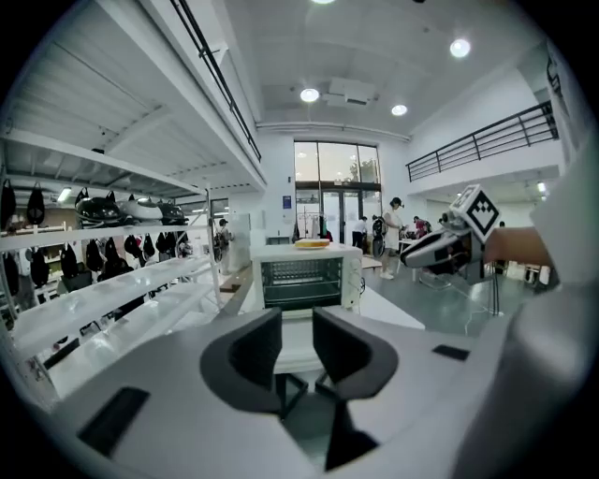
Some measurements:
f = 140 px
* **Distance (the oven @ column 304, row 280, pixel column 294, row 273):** 0.07 m
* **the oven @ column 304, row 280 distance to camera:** 0.74 m
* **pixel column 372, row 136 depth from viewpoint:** 4.71 m
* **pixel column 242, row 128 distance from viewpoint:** 2.73 m
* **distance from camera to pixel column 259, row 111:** 3.59 m
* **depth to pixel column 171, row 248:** 1.50 m
